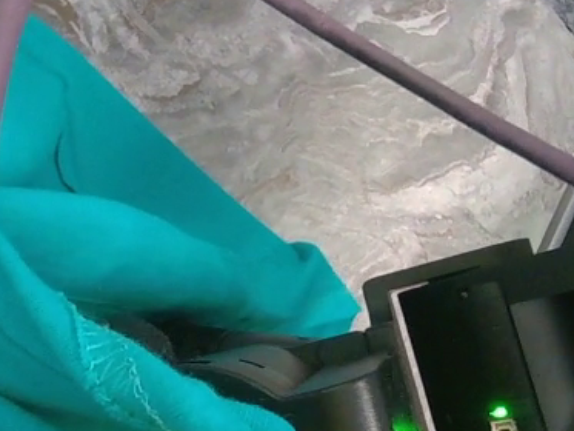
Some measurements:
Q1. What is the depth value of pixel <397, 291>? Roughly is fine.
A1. Around 19 centimetres.

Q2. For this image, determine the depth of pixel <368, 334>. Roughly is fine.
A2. Around 16 centimetres.

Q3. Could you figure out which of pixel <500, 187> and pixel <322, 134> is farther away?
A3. Pixel <500, 187>.

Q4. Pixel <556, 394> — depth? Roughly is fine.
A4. Around 16 centimetres.

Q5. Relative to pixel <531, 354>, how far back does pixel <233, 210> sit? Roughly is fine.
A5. Around 16 centimetres.

